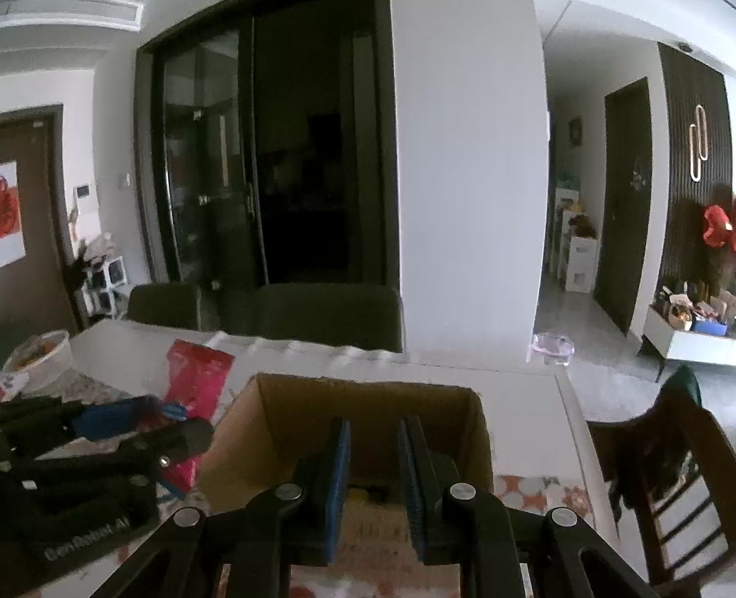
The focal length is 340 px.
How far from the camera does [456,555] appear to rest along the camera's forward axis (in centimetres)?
5.9

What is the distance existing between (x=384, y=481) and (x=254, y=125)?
166.1cm

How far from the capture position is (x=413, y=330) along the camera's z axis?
4.838 ft

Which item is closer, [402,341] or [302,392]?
[302,392]

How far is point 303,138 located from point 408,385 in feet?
4.904

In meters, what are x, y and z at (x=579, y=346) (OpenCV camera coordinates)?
(1.499, 0.304, 2.055)

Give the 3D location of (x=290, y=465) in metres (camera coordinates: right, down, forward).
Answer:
(-0.098, 0.204, 0.378)

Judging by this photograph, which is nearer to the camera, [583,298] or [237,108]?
[237,108]

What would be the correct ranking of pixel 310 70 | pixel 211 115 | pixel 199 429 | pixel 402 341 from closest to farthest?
1. pixel 199 429
2. pixel 402 341
3. pixel 310 70
4. pixel 211 115

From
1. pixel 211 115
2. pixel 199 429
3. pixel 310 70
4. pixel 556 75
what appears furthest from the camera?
pixel 556 75

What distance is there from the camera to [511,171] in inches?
45.21

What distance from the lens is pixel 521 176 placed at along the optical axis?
1.142 meters

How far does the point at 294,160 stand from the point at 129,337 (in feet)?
3.645

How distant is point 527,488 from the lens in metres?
0.332

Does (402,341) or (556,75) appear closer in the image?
(402,341)

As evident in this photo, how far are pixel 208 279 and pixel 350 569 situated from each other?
1.892m

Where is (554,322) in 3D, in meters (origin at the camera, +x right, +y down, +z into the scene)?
(1.505, 0.156, 2.445)

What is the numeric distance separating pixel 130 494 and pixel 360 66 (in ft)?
5.350

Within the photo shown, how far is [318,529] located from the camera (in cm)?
6.4

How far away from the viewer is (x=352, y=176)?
1503mm

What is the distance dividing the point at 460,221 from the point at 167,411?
1.258 meters

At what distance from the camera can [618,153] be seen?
7.336 ft

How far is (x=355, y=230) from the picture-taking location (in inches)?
62.45
